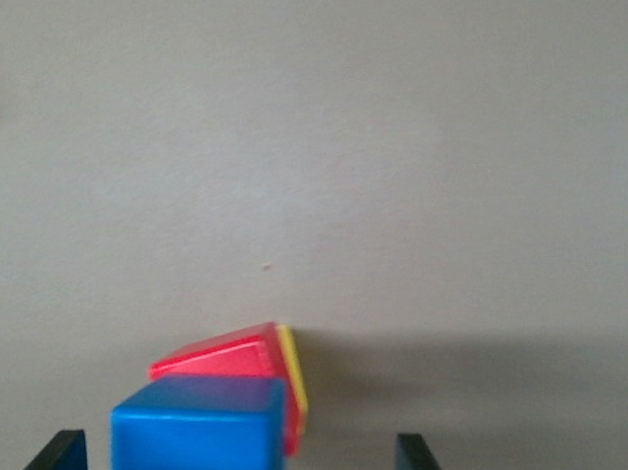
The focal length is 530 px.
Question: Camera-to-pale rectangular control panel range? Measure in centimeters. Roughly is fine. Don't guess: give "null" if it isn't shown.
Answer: null

Question: Checking: how far is the spot at (x=200, y=244) from my camera right now? Measure in centimeters. Roughly is fine.
Answer: 30

Question: Distance of the spot at (x=482, y=168) from camera < 15 cm? (Y/N)
Answer: N

Question: Does this frame include the red cube? (Y/N)
Answer: Y

